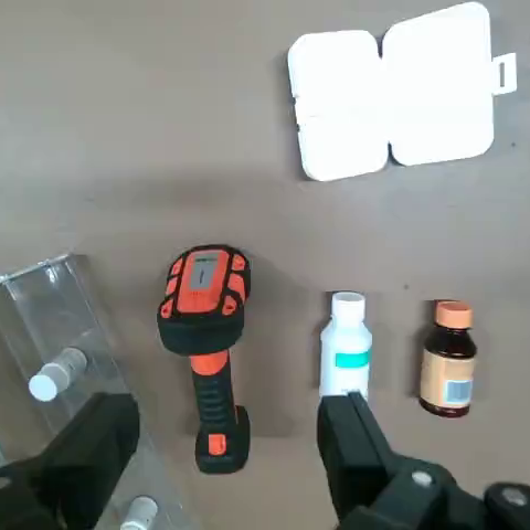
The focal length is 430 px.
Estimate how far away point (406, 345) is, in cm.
41.1
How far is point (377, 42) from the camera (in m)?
0.345
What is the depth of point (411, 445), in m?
0.437
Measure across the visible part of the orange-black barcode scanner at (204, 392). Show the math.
Actual size ≈ 20.0 cm
Edges: (204, 245), (204, 472)
Size in pixels = 472 - 245 = 227 px
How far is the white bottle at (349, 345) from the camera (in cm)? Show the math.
Actual size ≈ 4.3 cm
Edges: (321, 344), (371, 346)
Size in pixels = √((371 - 321)² + (346 - 344)²) = 50 px
Depth = focal length × actual size / size in pixels = 430 × 4.3 / 50 = 37.0 cm
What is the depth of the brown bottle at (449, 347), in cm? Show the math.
Actual size ≈ 10.2 cm
Edges: (442, 415), (455, 302)
Size in pixels = √((455 - 442)² + (415 - 302)²) = 114 px
Depth = focal length × actual size / size in pixels = 430 × 10.2 / 114 = 38.5 cm
